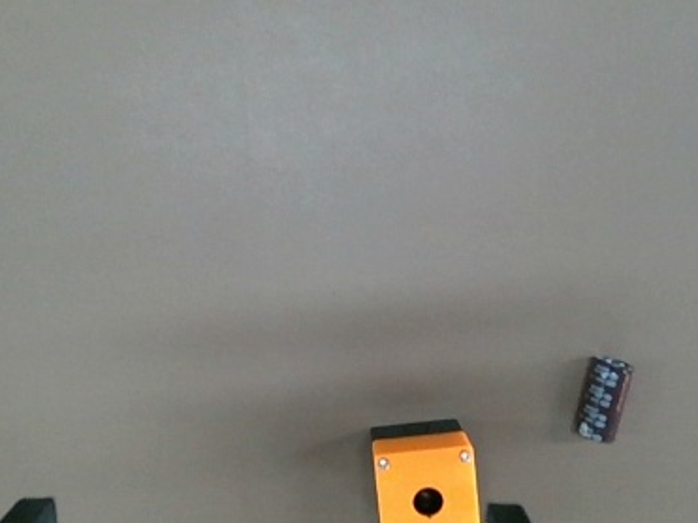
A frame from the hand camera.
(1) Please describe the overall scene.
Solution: The photo shows a plain grey surface that is mostly empty. An orange box with a dark base and a round hole is at the bottom edge, and a small dark cylinder with pale markings lies to the right. Dark gripper parts are visible along the bottom edge.
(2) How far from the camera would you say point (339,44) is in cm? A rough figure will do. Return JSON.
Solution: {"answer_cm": 55}
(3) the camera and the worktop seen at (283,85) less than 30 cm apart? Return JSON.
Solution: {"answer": false}
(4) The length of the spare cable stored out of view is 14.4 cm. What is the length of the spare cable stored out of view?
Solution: The spare cable is 14.4 cm long.
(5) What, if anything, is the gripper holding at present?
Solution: The gripper does not appear to be holding anything clearly.
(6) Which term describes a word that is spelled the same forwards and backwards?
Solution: A palindrome
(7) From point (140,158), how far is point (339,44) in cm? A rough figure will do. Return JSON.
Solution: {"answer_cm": 18}
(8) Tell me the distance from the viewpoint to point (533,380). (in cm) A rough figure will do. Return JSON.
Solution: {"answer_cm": 58}
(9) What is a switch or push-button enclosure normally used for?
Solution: It is normally used to house and protect a switch or push button and its wiring.
